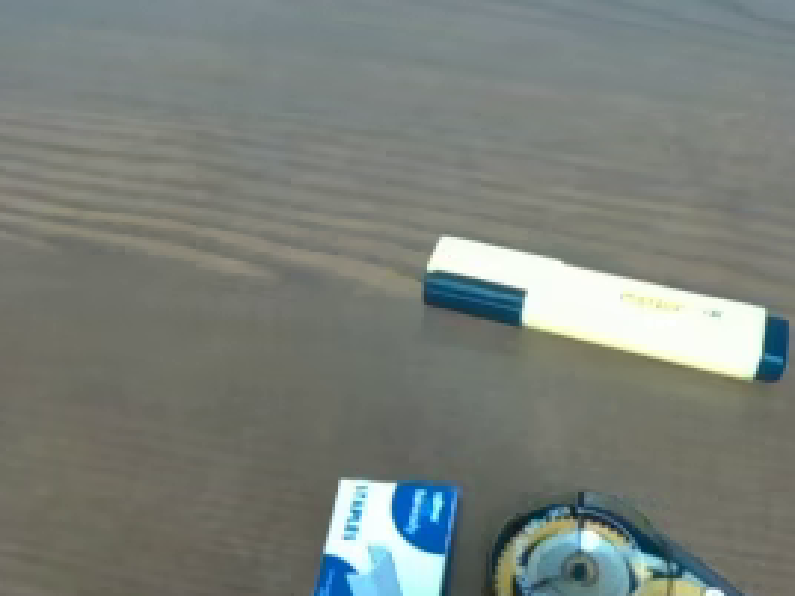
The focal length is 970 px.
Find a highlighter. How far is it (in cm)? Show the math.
Position in the image: (695, 330)
Edge pixels: (427, 267), (788, 351)
Apparent size = √((788 − 427)² + (351 − 267)²) = 371 px
Physical size ≈ 11.7 cm
Depth = focal length × physical size ÷ apparent size = 970 × 11.7 ÷ 371 = 30.6 cm
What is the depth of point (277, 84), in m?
0.402
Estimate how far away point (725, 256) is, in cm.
34.5
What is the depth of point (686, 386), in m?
0.301
